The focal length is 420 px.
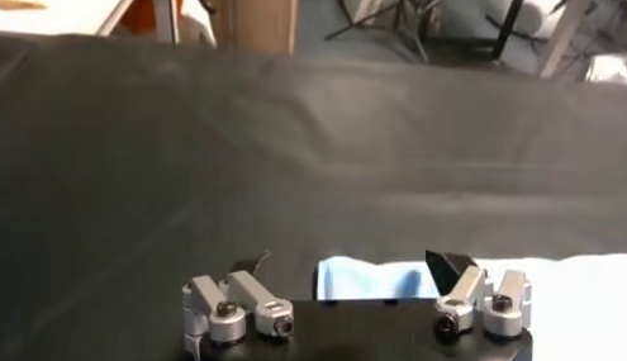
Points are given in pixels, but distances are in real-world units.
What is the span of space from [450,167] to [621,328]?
147 millimetres

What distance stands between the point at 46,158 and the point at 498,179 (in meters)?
0.32

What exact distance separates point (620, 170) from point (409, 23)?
2183 mm

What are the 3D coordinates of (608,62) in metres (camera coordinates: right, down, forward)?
(1.354, -0.538, 1.797)

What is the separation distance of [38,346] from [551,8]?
2890 millimetres

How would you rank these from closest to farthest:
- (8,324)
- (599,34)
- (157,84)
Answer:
(8,324) < (157,84) < (599,34)

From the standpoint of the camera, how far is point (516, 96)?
1.329ft

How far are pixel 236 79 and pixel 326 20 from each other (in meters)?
2.26

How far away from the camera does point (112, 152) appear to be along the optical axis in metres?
0.29

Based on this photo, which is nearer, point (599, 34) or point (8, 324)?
point (8, 324)

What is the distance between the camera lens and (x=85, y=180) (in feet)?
0.90

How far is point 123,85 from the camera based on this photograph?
351 millimetres

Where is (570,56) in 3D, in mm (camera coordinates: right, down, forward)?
(1538, -740, 2357)

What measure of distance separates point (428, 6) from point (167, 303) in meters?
2.08

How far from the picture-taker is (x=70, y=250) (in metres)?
0.24

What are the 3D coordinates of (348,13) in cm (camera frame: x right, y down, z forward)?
(22.0, -102.7, 250.0)

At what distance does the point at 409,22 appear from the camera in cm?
230.8

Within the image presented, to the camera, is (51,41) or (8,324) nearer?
(8,324)

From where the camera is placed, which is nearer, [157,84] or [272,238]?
[272,238]

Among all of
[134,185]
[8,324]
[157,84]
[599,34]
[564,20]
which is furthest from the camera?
[599,34]

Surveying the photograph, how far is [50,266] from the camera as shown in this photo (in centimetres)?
23.0

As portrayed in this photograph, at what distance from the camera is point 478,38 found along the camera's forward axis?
2.39m

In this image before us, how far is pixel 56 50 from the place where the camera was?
0.38 metres
